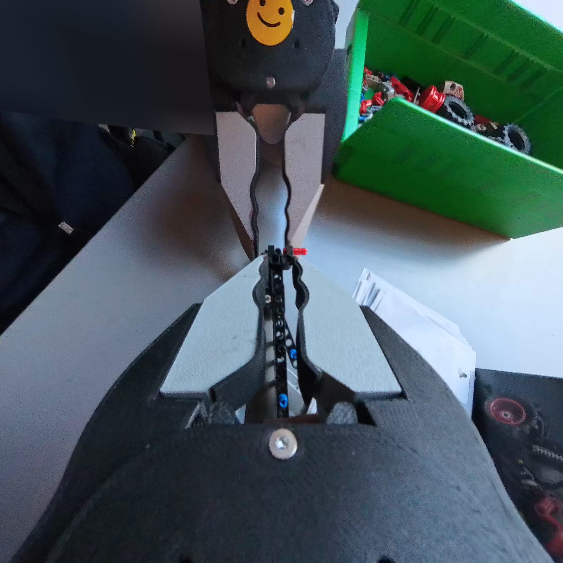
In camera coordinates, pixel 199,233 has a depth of 21.2 centimetres.
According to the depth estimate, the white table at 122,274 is 18.8 centimetres from the camera.
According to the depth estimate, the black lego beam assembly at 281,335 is 14.5 centimetres from the camera.
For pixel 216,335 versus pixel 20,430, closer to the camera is pixel 216,335.
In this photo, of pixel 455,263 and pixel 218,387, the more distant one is pixel 455,263.
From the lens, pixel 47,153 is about 20.6 centimetres away.
